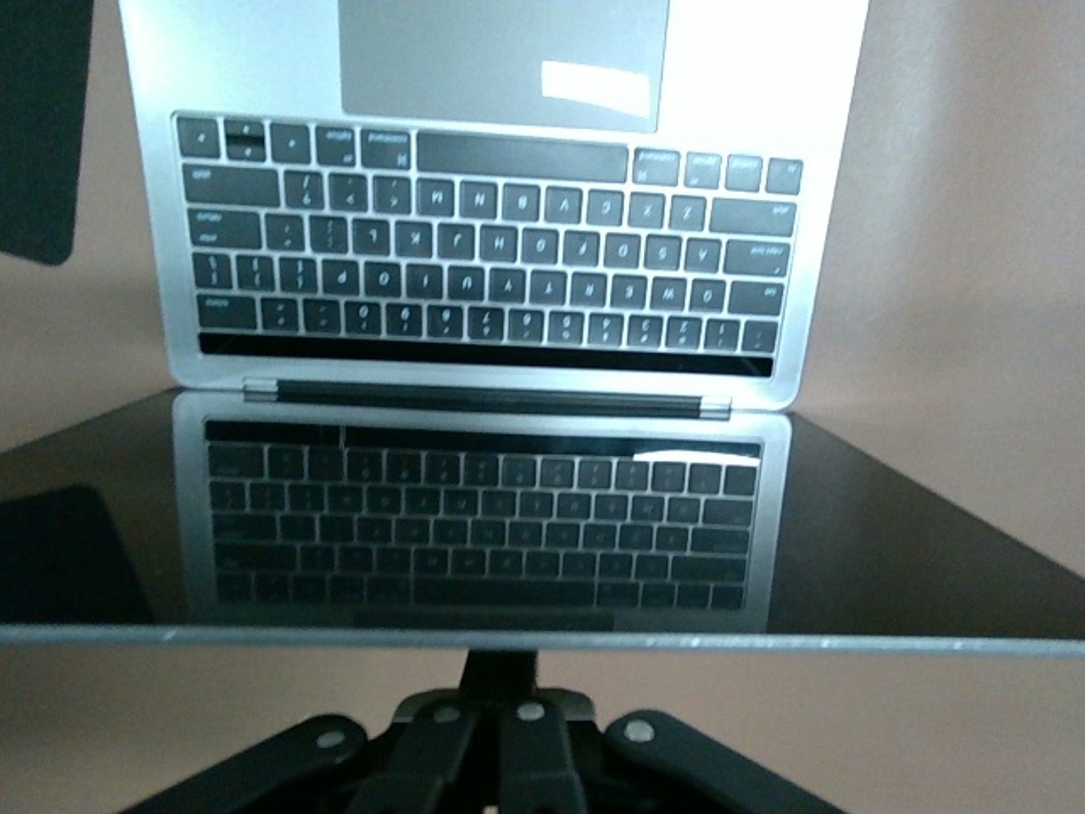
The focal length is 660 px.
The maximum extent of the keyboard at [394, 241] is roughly 27.0 cm.
